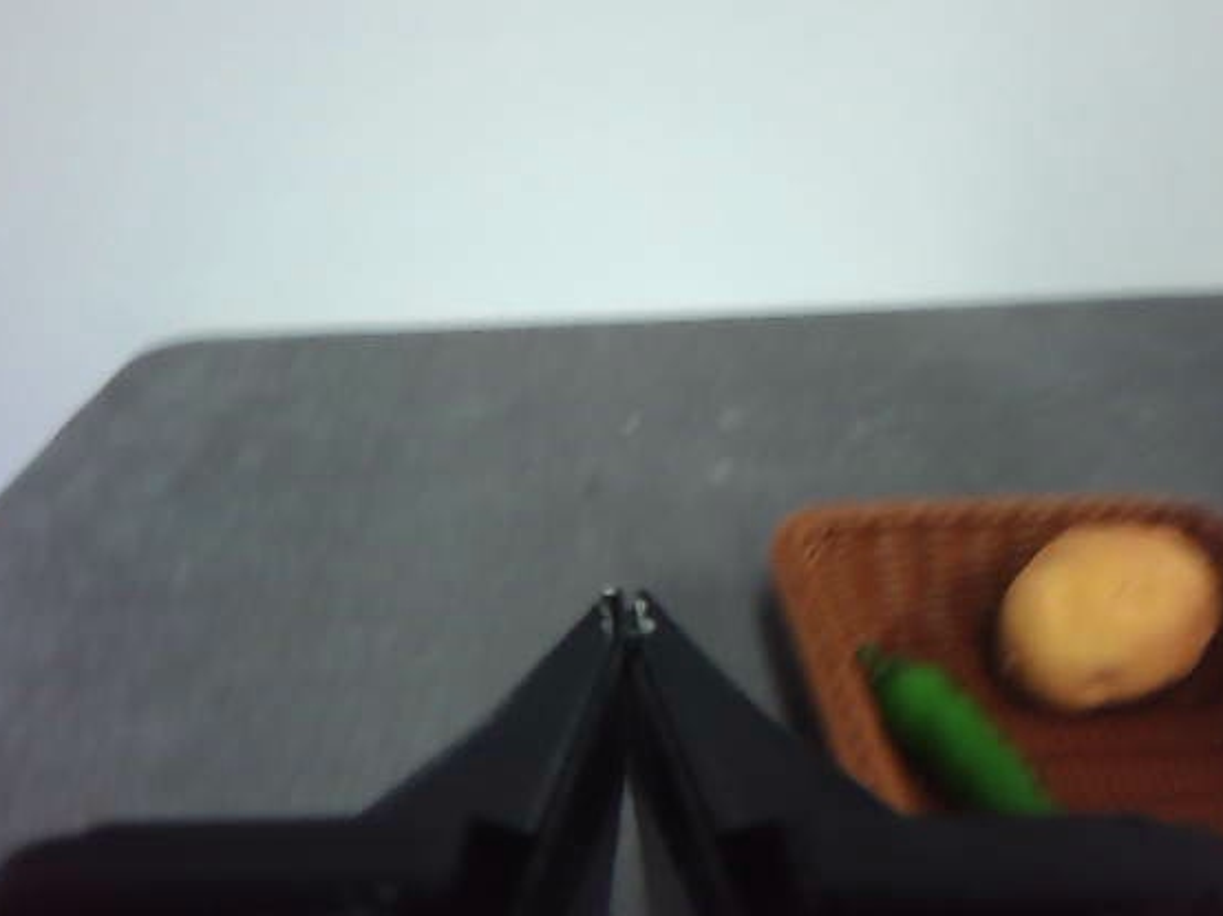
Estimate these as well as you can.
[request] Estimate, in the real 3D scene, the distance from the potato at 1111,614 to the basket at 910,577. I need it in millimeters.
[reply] 86 millimeters
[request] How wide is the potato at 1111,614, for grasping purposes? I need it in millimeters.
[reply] 80 millimeters
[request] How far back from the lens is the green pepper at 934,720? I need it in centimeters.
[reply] 34.1 centimeters
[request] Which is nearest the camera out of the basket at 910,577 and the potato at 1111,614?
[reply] The potato
